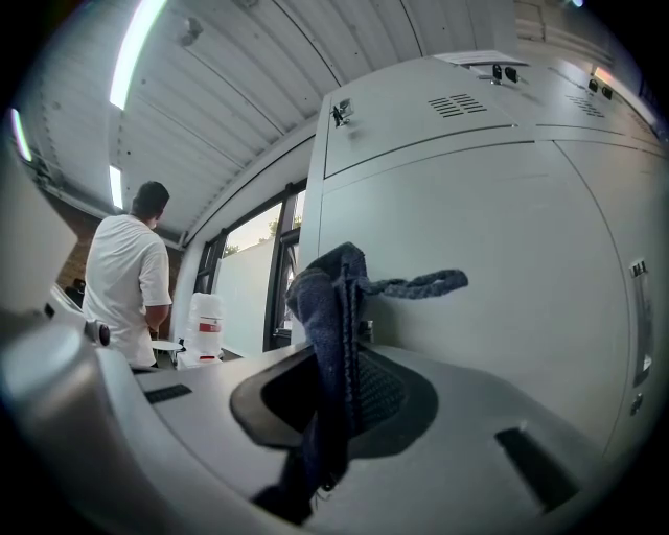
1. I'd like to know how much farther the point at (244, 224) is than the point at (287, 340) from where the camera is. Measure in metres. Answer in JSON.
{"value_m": 1.188}
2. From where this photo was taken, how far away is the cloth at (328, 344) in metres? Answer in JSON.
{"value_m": 0.083}
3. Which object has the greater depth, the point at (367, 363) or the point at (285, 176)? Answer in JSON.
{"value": "point at (285, 176)"}
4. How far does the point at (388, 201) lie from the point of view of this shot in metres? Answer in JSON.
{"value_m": 0.141}
